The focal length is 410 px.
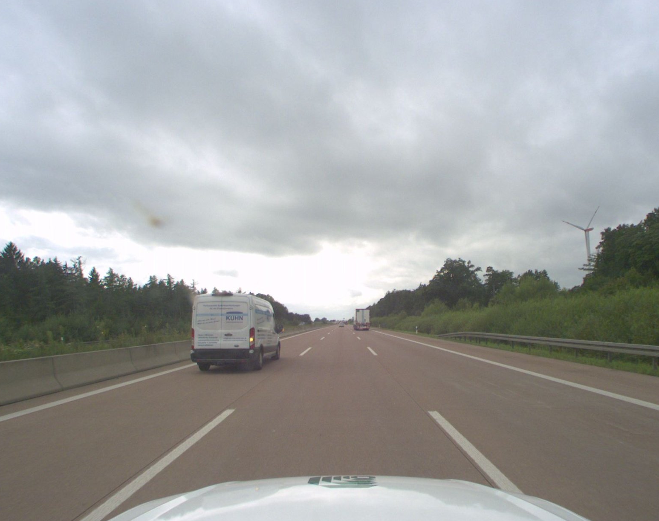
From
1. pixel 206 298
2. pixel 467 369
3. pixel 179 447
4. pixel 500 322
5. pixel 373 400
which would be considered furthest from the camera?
pixel 500 322

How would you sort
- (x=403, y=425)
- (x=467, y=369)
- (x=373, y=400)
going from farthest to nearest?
(x=467, y=369)
(x=373, y=400)
(x=403, y=425)

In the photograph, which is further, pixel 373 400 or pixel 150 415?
pixel 373 400

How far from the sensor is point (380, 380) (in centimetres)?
1038

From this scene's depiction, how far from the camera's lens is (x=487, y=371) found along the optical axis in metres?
12.1

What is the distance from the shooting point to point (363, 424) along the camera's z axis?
5883 millimetres

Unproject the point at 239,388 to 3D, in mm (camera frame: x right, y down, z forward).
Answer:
(-2111, 2982, 9447)

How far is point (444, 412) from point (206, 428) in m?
3.84

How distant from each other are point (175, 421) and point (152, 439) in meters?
0.95

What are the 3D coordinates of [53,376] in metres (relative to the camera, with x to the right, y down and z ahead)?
(-6.40, 2.66, 9.42)

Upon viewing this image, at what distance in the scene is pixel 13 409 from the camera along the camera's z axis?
7.34 meters

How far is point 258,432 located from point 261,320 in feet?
27.1

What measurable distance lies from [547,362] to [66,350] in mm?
15267

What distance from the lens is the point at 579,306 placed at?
23141 mm

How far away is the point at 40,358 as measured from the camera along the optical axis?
950 cm

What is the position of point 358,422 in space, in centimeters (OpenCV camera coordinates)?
(44, 243, 600)

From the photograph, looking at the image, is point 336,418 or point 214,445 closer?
point 214,445

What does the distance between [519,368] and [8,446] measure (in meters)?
12.6

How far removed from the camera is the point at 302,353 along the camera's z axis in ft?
65.9

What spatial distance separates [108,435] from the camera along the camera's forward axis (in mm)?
5503

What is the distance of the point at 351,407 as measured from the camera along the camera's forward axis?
23.4 ft

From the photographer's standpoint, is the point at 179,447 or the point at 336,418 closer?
the point at 179,447

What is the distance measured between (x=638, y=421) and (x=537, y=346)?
17231 millimetres
